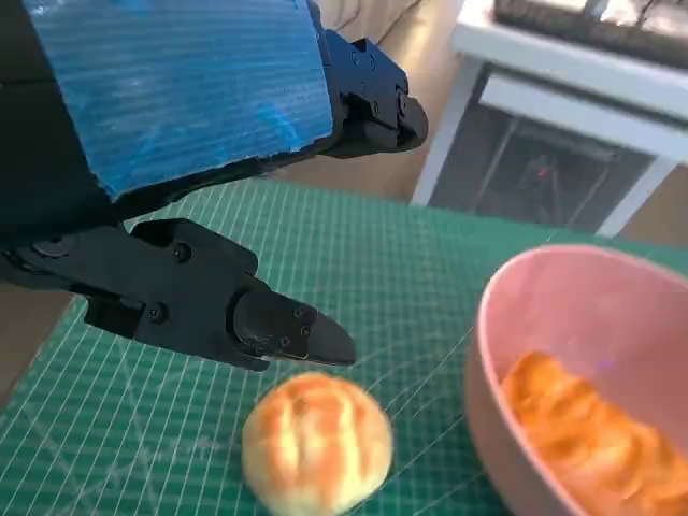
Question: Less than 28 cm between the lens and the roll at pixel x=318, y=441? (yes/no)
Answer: Yes.

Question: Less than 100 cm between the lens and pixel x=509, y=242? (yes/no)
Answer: Yes.

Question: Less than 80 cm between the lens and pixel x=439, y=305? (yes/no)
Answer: Yes.

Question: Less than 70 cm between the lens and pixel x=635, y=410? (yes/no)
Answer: Yes.

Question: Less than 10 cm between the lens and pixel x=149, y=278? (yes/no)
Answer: Yes.

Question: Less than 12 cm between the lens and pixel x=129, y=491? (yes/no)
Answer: No.

